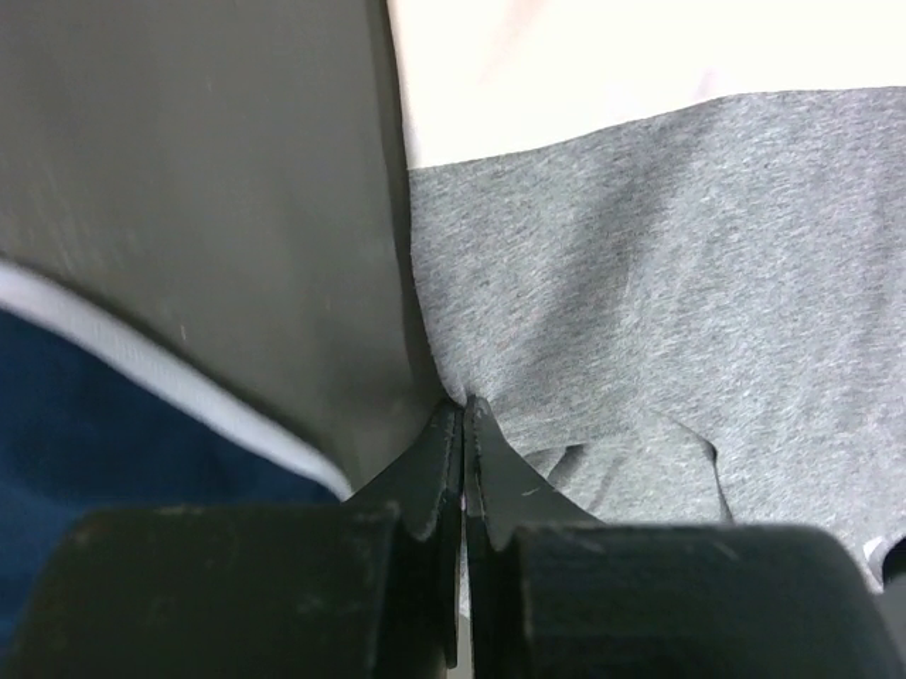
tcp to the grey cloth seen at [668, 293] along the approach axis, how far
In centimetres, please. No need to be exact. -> Still 4 cm.
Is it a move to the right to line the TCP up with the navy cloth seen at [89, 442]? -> no
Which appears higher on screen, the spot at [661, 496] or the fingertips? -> The fingertips are higher in the image.
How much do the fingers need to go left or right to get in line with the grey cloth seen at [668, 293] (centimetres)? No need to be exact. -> Estimate: 6 cm right.
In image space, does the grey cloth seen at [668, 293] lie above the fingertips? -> Yes.
